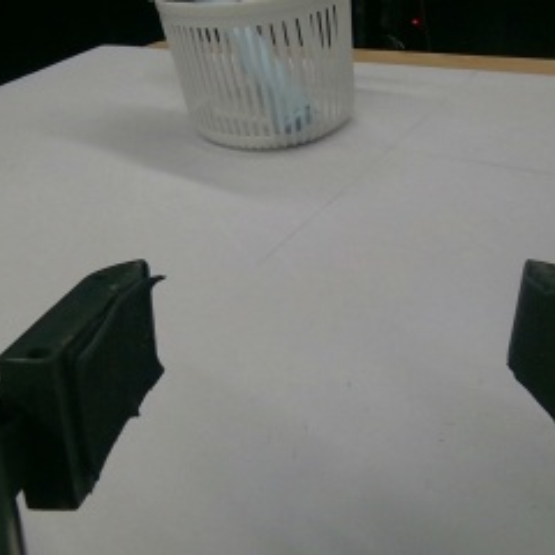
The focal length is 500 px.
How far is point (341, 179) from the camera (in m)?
0.295
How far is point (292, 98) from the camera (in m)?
0.315
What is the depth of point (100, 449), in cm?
7.6
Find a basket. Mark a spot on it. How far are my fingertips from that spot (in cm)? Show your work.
Where the fingertips would meet: pixel (332, 306), depth ~ 11.2 cm
Basket: pixel (262, 52), depth ~ 29.3 cm
Forward = object depth - fingertip depth = 29.3 - 11.2 = 18.1 cm
Right of the fingertips ~ -2.7 cm
Down from the fingertips ~ -13.8 cm
Total distance = sqrt(forward**2 + right**2 + down**2) = sqrt(18.1**2 + (-2.7)**2 + (-13.8)**2) = 22.9 cm
